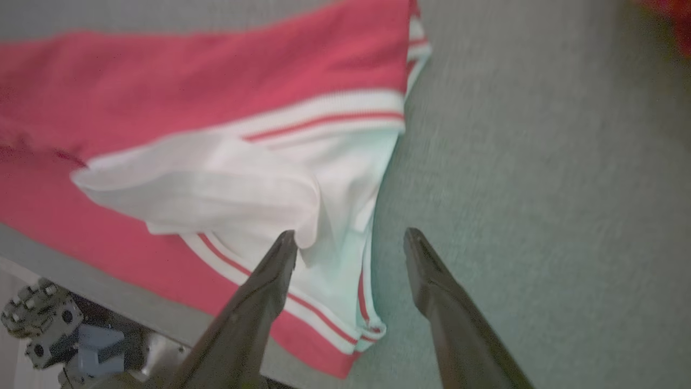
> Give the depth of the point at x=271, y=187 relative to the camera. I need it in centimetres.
12.1 centimetres.
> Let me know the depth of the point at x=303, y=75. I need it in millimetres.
126 millimetres.
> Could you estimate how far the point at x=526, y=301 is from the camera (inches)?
5.4 inches.
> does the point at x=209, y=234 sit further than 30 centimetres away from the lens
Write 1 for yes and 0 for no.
0
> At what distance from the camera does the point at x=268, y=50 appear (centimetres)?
12.5 centimetres.
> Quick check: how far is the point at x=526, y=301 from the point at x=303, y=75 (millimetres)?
161 millimetres.
